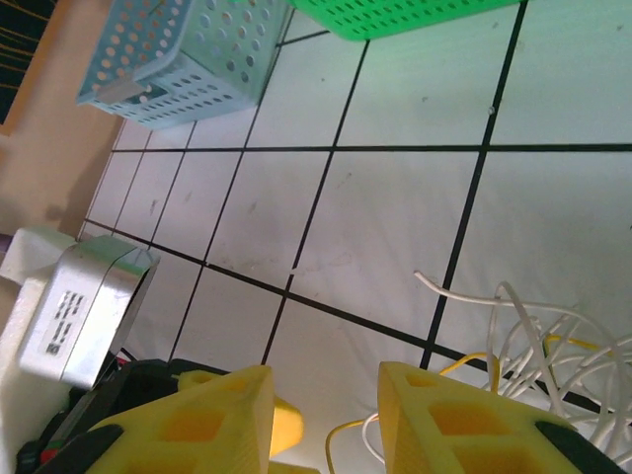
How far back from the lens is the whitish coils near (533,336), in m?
0.15 metres
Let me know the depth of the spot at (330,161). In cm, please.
26 centimetres
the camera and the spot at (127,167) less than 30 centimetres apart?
nope
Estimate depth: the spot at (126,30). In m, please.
0.43 metres
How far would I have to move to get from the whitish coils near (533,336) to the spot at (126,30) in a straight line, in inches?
19 inches
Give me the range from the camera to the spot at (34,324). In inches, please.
5 inches
